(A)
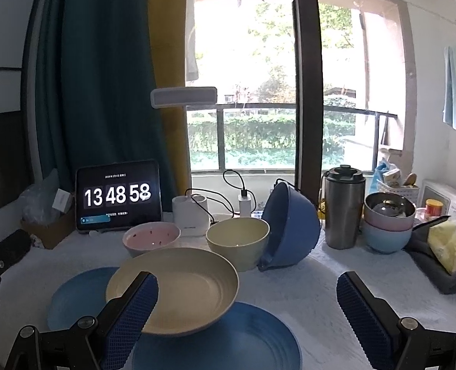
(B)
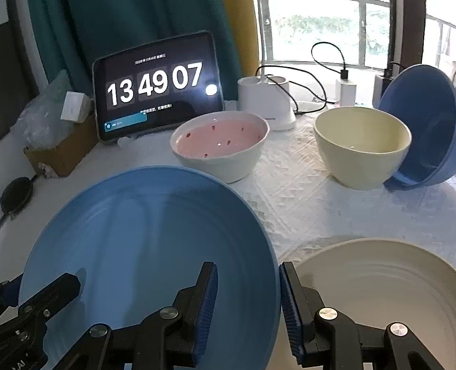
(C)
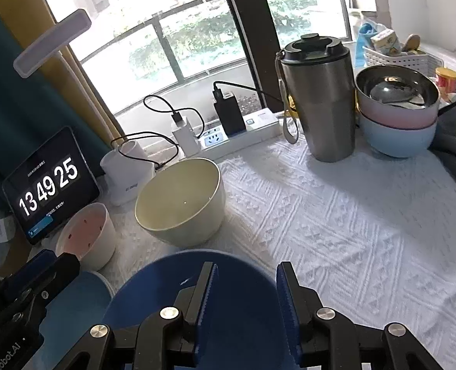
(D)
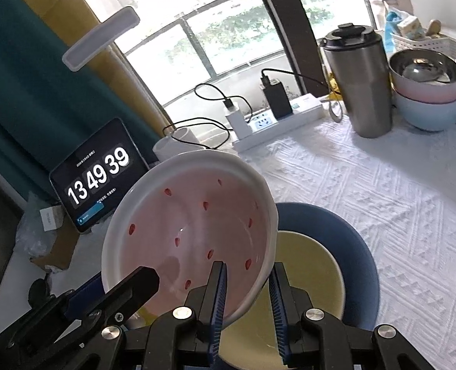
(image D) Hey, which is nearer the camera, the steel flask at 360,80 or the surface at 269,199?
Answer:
The surface at 269,199
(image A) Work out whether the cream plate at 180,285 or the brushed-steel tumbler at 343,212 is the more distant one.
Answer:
The brushed-steel tumbler
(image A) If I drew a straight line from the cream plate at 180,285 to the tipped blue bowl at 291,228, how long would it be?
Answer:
Roughly 19.6 centimeters
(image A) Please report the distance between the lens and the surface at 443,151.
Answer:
Roughly 173.5 centimeters
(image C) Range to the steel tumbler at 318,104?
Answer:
Roughly 26.2 centimeters
